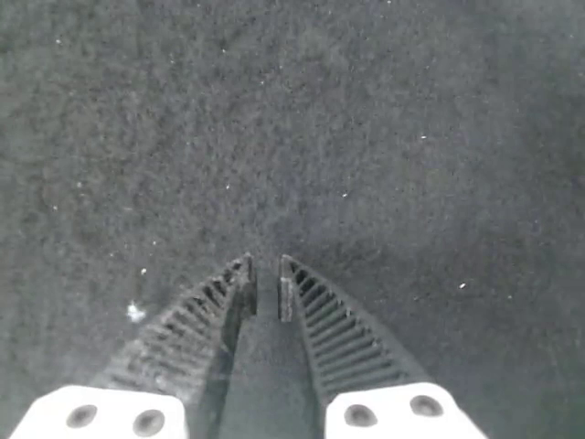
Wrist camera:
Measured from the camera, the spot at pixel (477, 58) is 13.7 centimeters away.
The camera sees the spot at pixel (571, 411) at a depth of 12.8 centimeters.
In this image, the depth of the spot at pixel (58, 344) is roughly 13.6 centimeters.
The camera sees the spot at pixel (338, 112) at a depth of 13.7 centimeters.
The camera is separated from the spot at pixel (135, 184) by 13.8 centimeters.
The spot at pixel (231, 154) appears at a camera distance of 13.8 centimeters.
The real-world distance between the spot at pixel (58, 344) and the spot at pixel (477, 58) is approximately 16.6 centimeters.
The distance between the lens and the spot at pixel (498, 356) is 13.0 centimeters.
